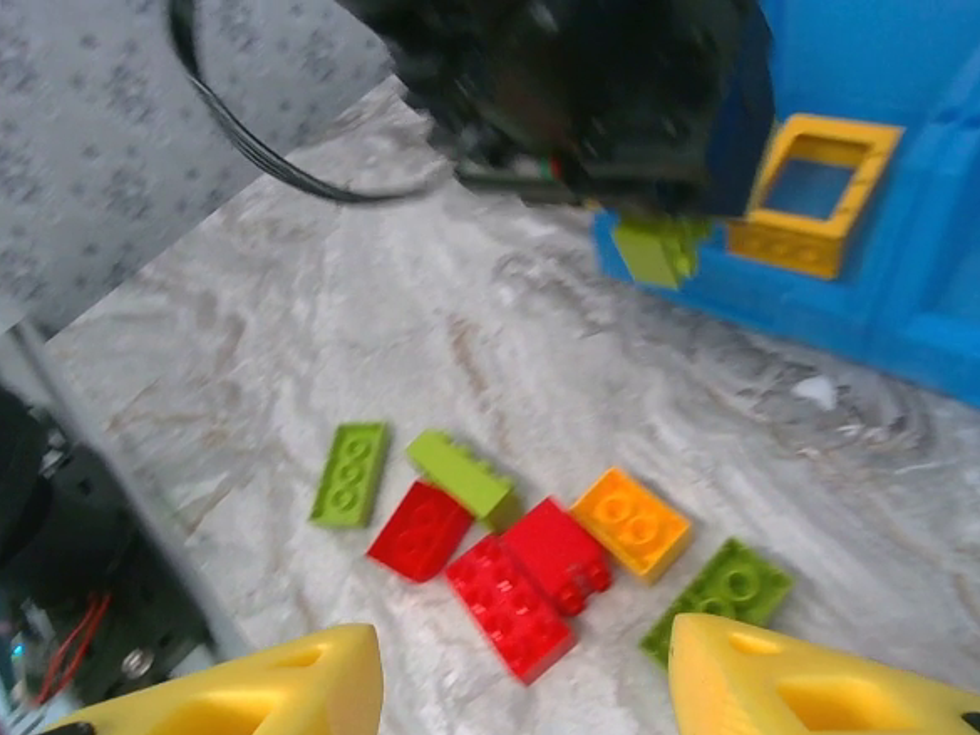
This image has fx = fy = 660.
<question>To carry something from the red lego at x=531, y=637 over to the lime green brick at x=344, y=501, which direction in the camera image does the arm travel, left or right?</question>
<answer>Left</answer>
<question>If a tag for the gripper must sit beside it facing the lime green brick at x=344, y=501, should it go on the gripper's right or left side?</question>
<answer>Left</answer>
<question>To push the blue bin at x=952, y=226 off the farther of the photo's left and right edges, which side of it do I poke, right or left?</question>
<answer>Right</answer>
